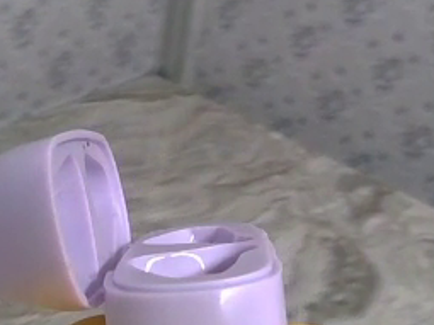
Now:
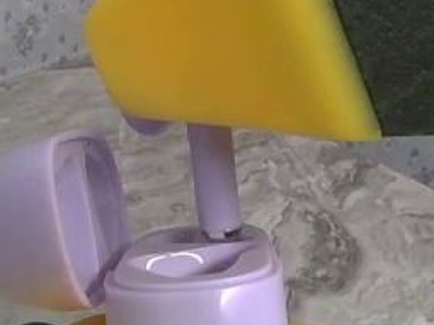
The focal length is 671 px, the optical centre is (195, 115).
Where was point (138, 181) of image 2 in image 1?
[167, 210]
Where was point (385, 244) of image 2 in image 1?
[401, 268]
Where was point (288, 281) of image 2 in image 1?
[308, 304]
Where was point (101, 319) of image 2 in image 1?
on the gripper
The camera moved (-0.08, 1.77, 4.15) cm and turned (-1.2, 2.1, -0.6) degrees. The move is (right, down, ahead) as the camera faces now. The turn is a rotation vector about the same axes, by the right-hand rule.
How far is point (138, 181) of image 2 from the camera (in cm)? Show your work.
Same point in image 1: (167, 210)
Lens distortion: small
Without the rotation = (167, 210) rotated by (1.2, -2.1, 0.6) degrees = (142, 195)
Parallax in y = 195 - 181 = 14 px
Pixels from centre = 195 - 115 = 80 px
Depth = (focal length * move down - pixels from centre * move ahead) / parallax = (671 * 1.77 - 80 * 4.15) / 14 = (1187.67 - 332) / 14 = 855.67 / 14 = 61.1 cm
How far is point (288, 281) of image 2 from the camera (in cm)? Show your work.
Same point in image 1: (308, 304)
Lens distortion: small
Without the rotation = (308, 304) rotated by (1.2, -2.1, 0.6) degrees = (280, 289)
Parallax in x = 280 - 288 = -8 px, too small to triangulate
Depth by eye ~ 52.1 cm
